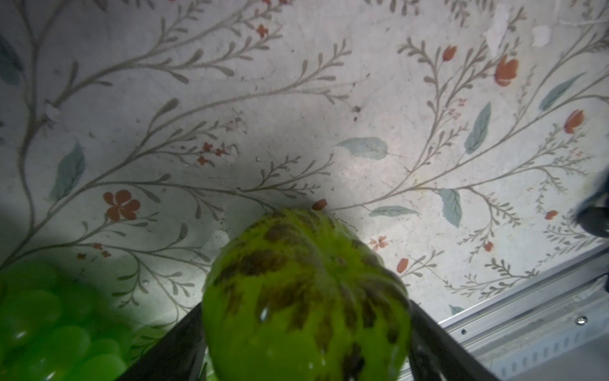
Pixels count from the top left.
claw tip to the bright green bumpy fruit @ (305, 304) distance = 4.4 cm
